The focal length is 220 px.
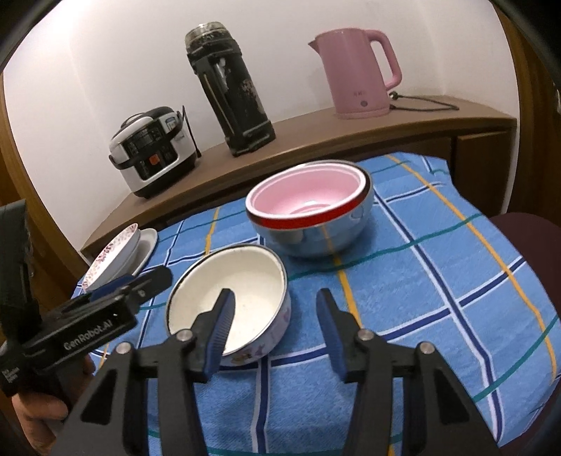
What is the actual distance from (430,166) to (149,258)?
0.527m

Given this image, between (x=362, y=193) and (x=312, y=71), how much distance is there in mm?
660

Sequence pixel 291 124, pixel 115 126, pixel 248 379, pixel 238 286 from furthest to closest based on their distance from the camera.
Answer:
pixel 115 126
pixel 291 124
pixel 238 286
pixel 248 379

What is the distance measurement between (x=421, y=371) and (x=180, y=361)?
0.084 metres

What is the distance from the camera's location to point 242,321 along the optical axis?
0.566 feet

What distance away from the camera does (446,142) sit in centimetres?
32.6

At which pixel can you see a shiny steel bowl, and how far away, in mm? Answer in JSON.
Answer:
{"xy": [315, 231], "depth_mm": 161}

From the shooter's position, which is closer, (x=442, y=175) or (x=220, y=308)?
(x=220, y=308)

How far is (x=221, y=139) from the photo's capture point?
698 mm

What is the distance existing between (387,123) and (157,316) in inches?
19.78

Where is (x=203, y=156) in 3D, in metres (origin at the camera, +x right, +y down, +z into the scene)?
(-0.219, -0.258, 0.609)

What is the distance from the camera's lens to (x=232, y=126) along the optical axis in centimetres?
39.1

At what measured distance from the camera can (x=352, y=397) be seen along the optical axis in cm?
10.6

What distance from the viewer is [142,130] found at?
1.239ft

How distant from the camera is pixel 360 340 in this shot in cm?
7.0

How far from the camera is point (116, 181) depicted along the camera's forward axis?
0.690 meters

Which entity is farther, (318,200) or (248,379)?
(318,200)

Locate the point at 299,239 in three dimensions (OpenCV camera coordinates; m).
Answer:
(0.020, 0.000, 0.169)

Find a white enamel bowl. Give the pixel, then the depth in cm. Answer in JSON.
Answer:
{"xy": [252, 298], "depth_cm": 17.7}
